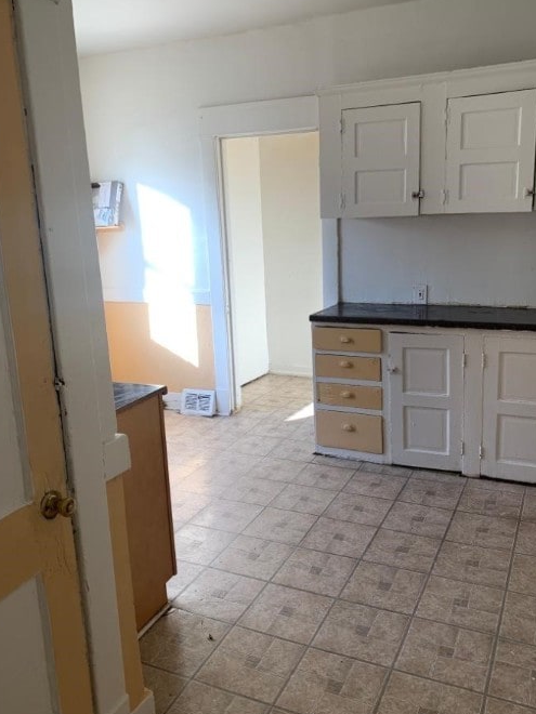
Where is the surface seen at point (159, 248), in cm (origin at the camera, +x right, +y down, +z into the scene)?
(-82, -82, 467)

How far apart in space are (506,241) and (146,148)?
2.61 m

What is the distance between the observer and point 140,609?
7.40 feet

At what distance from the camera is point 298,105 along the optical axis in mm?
3937

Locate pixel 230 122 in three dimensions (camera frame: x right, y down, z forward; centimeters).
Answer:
(-26, -158, 417)

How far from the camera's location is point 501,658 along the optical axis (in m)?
2.08

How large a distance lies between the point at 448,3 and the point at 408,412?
229 cm

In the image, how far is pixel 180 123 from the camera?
4374mm

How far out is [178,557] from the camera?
2750 mm

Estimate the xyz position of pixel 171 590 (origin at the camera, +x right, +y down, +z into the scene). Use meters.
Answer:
(-0.39, 0.94, 2.52)

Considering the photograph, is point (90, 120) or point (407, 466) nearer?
point (407, 466)

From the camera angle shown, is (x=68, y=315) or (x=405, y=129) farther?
(x=405, y=129)

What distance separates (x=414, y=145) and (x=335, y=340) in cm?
114

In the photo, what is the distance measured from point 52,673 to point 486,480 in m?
2.56

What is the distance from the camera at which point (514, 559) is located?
263cm

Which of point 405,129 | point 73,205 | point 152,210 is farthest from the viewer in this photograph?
point 152,210

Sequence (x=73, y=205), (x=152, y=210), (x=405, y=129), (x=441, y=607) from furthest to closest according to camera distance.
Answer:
(x=152, y=210) → (x=405, y=129) → (x=441, y=607) → (x=73, y=205)

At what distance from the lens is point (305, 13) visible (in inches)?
145

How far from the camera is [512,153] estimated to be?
10.3ft

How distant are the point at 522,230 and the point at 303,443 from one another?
5.99ft

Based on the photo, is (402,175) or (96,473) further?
(402,175)

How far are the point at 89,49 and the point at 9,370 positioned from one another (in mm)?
3864

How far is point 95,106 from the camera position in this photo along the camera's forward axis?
15.2 feet
